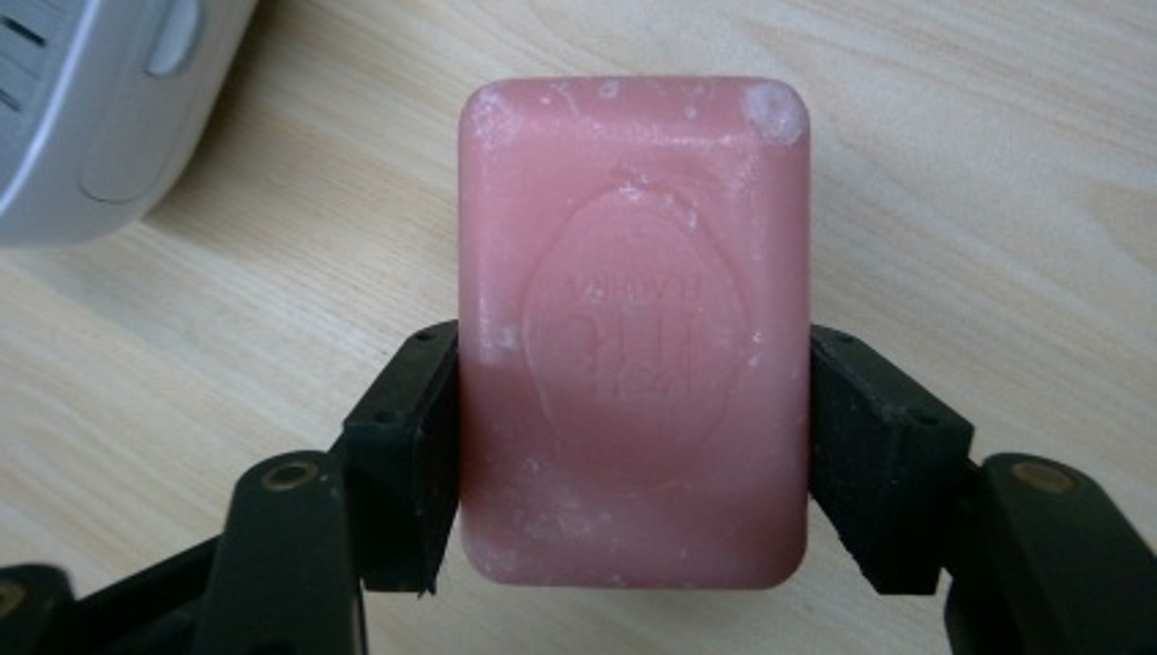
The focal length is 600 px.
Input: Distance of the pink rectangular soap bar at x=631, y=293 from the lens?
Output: 8.1 centimetres.
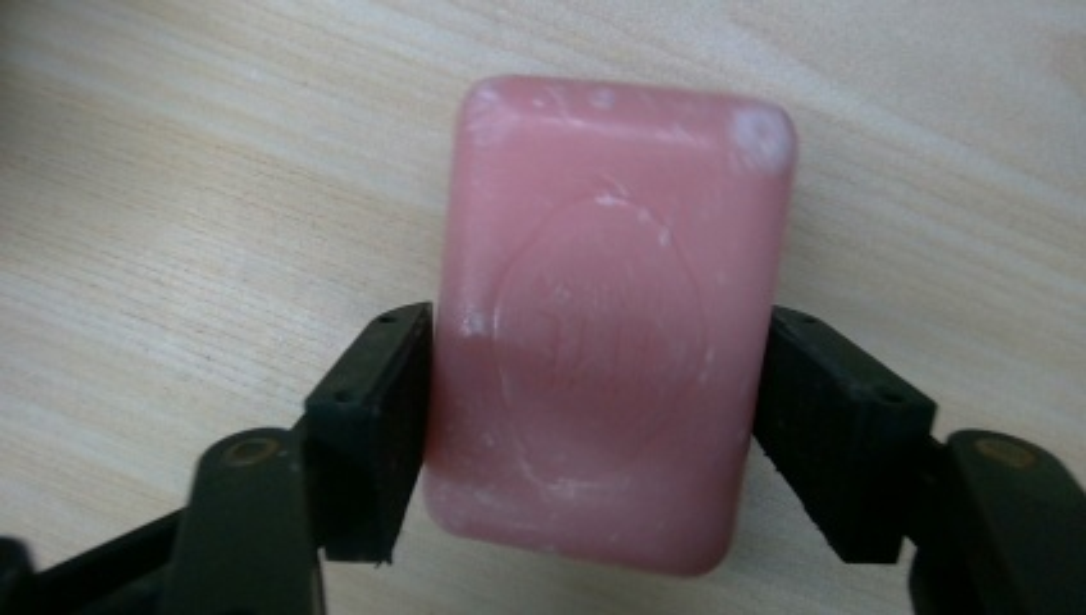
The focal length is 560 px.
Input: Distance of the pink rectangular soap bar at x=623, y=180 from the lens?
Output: 7.8 centimetres.
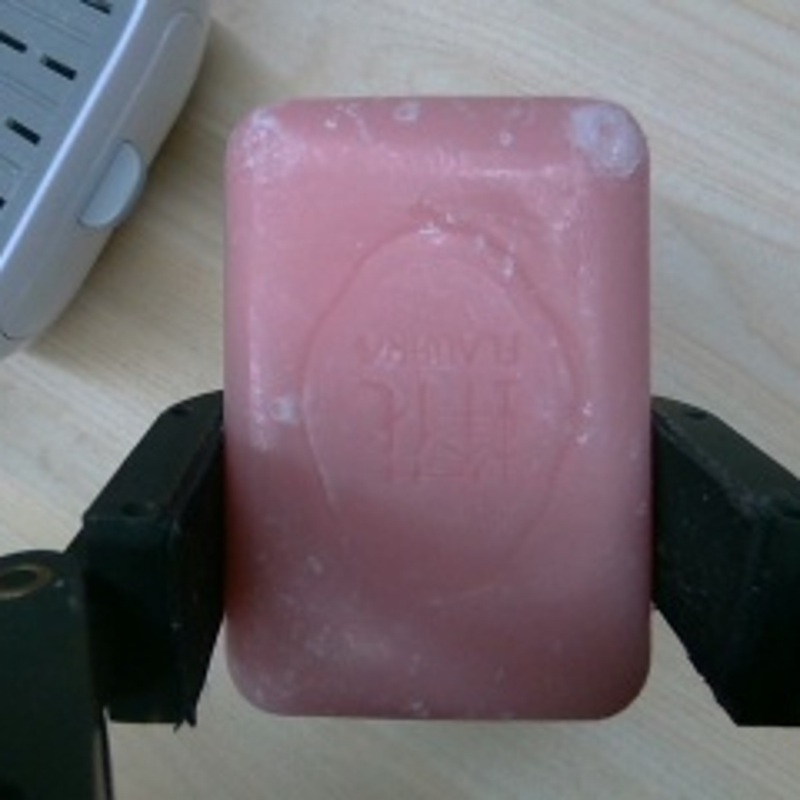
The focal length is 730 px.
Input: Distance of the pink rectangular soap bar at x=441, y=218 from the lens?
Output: 8.0 centimetres.
